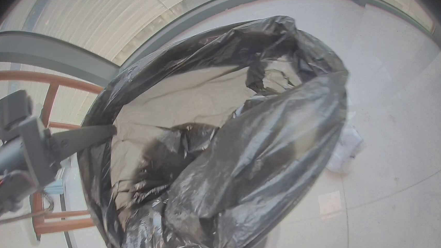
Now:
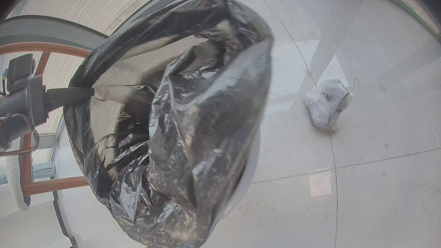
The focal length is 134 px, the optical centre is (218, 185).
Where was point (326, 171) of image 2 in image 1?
[338, 213]
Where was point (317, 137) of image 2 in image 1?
[330, 180]
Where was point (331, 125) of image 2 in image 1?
[343, 169]
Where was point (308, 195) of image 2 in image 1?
[320, 237]
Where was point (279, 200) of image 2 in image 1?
[291, 242]
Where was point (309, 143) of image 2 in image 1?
[321, 186]
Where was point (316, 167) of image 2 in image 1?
[328, 210]
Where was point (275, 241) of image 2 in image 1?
out of view
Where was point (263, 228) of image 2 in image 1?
out of view
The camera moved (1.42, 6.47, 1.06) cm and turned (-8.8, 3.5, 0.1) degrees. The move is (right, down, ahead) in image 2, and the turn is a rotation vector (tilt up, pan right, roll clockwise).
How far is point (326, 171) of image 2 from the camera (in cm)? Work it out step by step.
In image 1: (338, 213)
Lens distortion: too large to triangulate
Estimated depth ~ 29.0 cm
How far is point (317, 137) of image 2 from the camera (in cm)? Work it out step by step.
In image 1: (330, 180)
Lens distortion: too large to triangulate
Estimated depth ~ 28.3 cm
